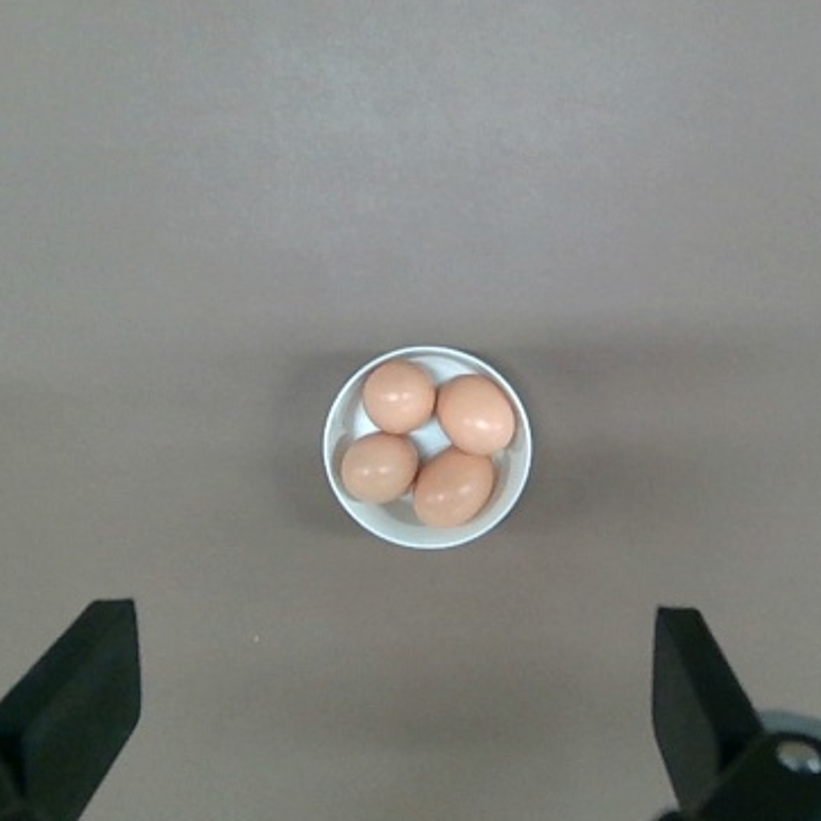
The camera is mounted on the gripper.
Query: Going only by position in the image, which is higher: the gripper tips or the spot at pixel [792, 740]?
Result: the gripper tips
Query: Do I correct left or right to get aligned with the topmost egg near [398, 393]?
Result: left
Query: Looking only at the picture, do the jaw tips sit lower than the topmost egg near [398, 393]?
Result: yes
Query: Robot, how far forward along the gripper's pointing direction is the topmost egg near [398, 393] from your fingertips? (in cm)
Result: 32.9 centimetres
